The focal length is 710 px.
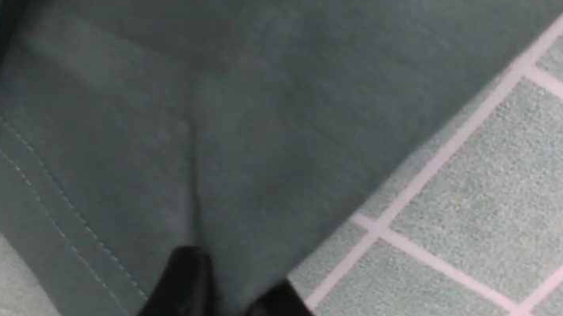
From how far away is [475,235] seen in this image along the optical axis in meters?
0.168

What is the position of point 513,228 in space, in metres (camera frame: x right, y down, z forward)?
(0.052, 0.016, 0.167)

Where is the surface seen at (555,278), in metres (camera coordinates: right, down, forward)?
(0.062, 0.028, 0.173)

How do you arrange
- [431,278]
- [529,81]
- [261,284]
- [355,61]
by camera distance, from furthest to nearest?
[431,278]
[529,81]
[355,61]
[261,284]

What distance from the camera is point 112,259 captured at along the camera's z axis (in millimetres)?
144

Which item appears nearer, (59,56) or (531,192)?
(59,56)

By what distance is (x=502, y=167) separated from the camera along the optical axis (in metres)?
0.160

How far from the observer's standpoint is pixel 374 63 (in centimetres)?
12.6

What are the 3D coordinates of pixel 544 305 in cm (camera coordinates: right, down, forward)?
(6.1, 3.4, 17.7)

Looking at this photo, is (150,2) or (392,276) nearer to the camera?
(150,2)

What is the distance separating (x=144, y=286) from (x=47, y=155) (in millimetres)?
35

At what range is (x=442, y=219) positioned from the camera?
0.167 meters

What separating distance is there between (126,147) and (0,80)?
0.105ft

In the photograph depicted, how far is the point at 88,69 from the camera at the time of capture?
14.1cm

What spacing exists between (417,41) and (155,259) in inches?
2.54

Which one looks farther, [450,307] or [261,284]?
[450,307]

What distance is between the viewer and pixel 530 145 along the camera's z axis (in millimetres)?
158

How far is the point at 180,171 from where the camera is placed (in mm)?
137

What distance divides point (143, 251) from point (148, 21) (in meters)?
0.046

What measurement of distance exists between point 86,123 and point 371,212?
0.222ft

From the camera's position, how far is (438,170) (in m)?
0.161

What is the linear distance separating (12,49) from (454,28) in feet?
0.286

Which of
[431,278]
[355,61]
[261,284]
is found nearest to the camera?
[261,284]
